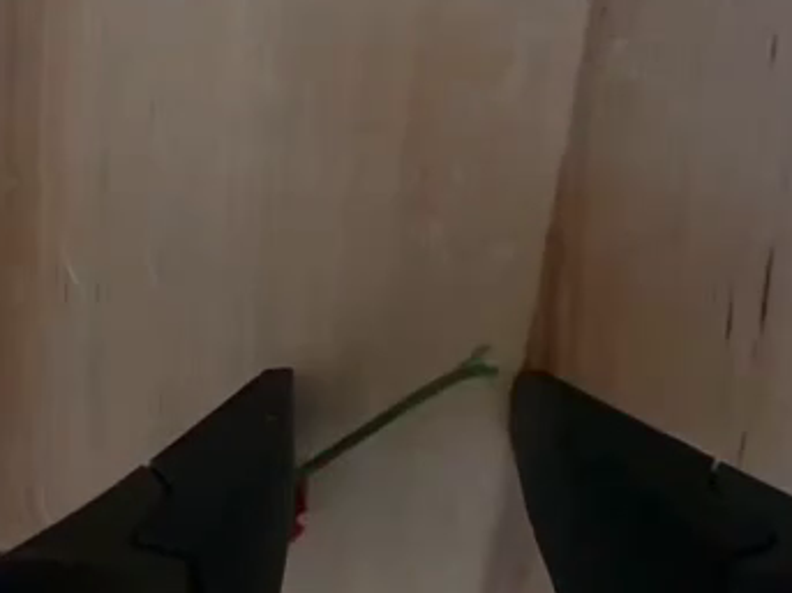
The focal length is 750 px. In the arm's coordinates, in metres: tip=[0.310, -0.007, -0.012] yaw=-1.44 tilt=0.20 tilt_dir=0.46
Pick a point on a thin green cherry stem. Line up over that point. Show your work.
Thin green cherry stem: pixel (405, 402)
Where the gripper would land: (406, 405)
Offset right in the image: about 0.000 m
Offset up in the image: about 0.001 m
Image right, in the arm's axes = (cos(yaw), sin(yaw)) = (cos(-1.44), sin(-1.44)) = (0.130, -0.991)
Image up, in the arm's axes = (-sin(yaw), cos(yaw)) = (0.991, 0.130)
Move = offset right * image right + offset up * image up = 0.000 * (0.130, -0.991) + 0.001 * (0.991, 0.130) = (0.001, 0.000) m
Target = tip + move = (0.310, -0.007) + (0.001, 0.000) = (0.311, -0.007) m
Distance to move = sqrt(0.001^2 + 0.000^2) = 0.001 m
Lined up already (within 0.02 m)? 0.001 < 0.02, so yes
